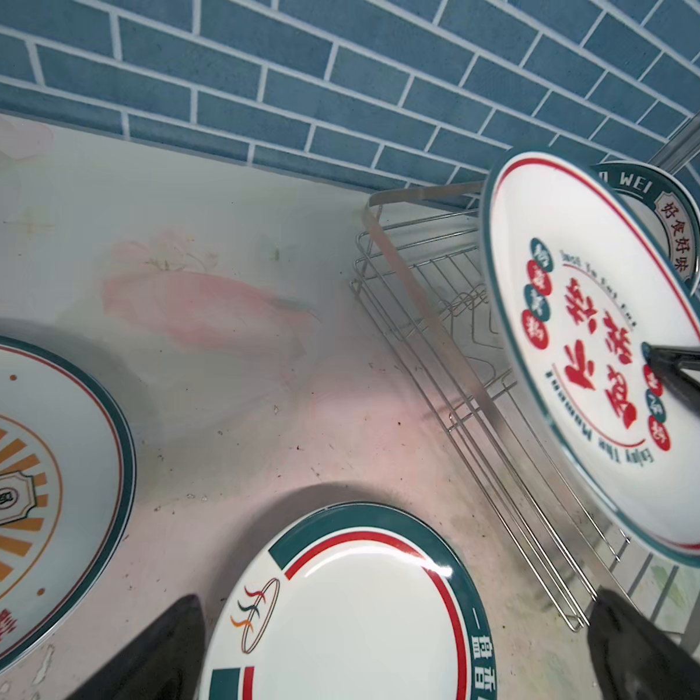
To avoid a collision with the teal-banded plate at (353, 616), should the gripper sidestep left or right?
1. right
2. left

1

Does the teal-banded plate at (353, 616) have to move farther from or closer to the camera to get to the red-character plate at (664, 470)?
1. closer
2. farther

1

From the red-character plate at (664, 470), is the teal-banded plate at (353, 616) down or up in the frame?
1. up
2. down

2

